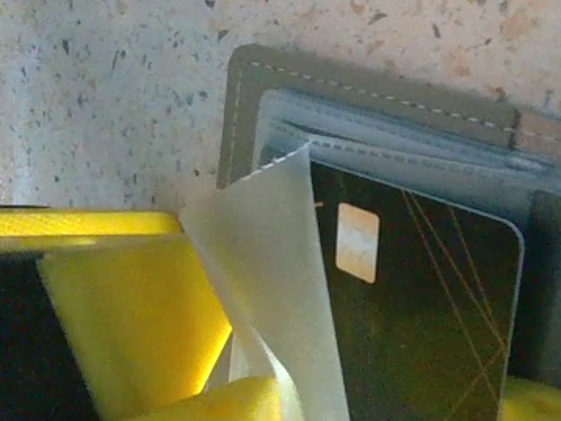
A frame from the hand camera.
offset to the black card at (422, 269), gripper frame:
0 inches right; 1 inch up; 0 inches forward
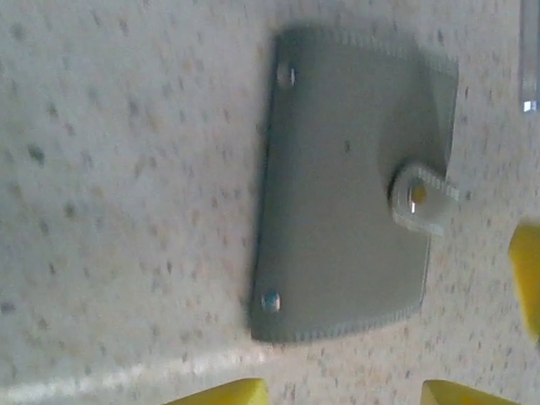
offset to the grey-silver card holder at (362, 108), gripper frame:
0 inches right; 2 inches up; 4 inches forward
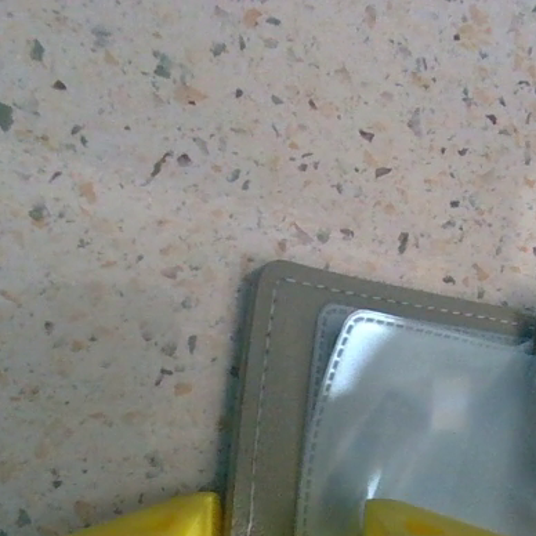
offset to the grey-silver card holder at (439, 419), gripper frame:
1 inch right; 0 inches up; 1 inch forward
